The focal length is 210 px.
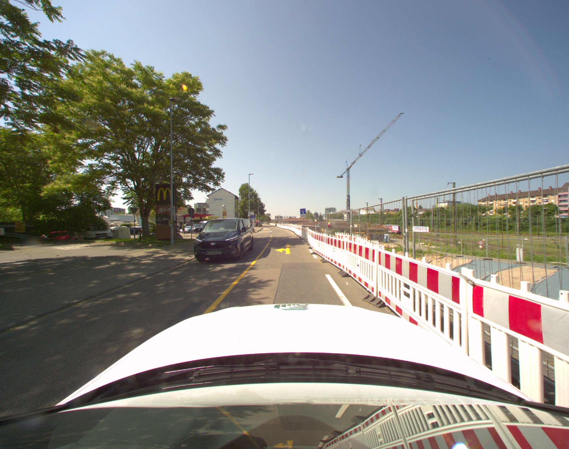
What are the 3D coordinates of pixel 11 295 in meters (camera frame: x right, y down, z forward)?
(-6.28, 1.61, 4.83)

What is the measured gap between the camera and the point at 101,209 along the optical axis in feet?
69.1

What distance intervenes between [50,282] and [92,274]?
0.96m

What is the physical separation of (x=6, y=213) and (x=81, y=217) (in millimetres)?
9866

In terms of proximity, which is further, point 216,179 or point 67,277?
point 216,179

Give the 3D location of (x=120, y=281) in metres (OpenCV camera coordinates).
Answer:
(-4.82, 1.64, 6.11)

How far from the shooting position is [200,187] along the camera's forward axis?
2031cm

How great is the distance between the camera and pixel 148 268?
25.7 ft

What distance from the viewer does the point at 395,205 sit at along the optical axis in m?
4.32

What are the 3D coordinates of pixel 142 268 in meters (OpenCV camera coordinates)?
(-5.39, 1.64, 7.85)

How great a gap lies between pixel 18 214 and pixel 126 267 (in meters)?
28.7

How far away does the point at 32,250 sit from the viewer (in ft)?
43.7

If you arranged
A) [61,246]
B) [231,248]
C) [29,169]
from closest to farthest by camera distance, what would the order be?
[231,248] → [61,246] → [29,169]

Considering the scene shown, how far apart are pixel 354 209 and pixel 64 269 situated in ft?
33.6

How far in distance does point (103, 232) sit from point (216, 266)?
18.9 meters

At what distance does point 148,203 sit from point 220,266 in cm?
1299

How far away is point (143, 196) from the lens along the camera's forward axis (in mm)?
15419

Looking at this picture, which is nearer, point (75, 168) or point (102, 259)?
point (102, 259)

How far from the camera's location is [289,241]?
17129mm

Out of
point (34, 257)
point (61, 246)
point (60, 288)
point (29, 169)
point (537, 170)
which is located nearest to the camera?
point (537, 170)

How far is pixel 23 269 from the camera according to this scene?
23.8 feet

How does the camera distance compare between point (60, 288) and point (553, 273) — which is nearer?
point (60, 288)

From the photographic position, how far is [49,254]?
11.1 m
